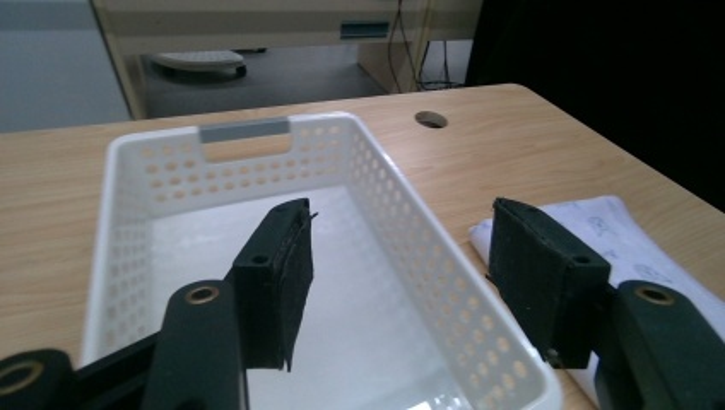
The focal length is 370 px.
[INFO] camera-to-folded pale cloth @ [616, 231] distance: 0.366 meters.
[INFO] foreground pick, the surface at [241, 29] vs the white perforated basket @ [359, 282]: The white perforated basket @ [359, 282].
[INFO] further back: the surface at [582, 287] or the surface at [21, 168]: The surface at [21, 168].
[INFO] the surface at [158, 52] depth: 1.244 meters.
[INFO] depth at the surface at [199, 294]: 0.068 meters.
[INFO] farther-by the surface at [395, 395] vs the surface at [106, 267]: 0.040 meters.
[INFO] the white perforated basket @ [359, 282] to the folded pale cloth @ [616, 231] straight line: 0.263 meters.
